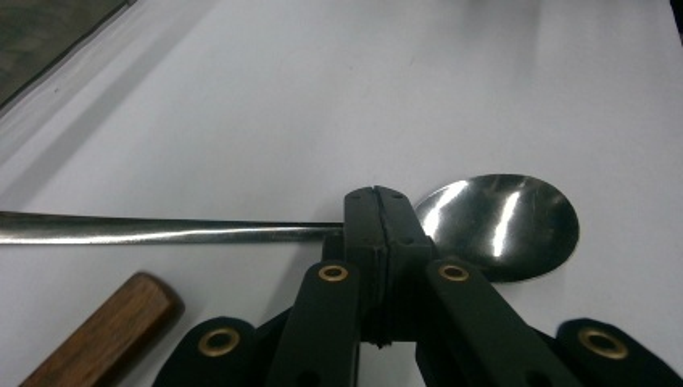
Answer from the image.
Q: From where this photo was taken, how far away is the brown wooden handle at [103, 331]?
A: Approximately 3.3 in.
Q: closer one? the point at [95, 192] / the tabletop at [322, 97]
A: The closer one is the point at [95, 192].
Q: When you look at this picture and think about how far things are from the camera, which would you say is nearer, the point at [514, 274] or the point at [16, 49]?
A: The closer one is the point at [514, 274].
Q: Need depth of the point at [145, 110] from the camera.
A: I'd estimate 5.1 in.
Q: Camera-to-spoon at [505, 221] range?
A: That's 3.9 in.
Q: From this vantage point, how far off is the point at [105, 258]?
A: About 4.0 in from the camera.
